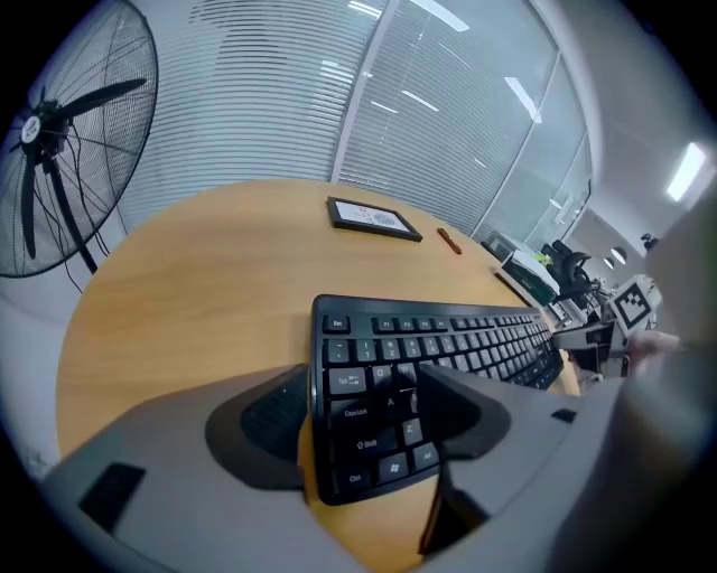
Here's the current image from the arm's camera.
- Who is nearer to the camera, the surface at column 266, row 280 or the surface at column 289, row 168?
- The surface at column 266, row 280.
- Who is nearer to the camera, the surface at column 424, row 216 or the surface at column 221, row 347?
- The surface at column 221, row 347.
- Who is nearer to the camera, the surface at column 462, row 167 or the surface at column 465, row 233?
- The surface at column 462, row 167.
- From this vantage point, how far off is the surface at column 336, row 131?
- ~20.1 inches.
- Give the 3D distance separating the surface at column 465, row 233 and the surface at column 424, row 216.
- ~29.9 inches.
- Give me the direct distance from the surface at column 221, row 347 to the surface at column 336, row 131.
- ~29.9 inches.
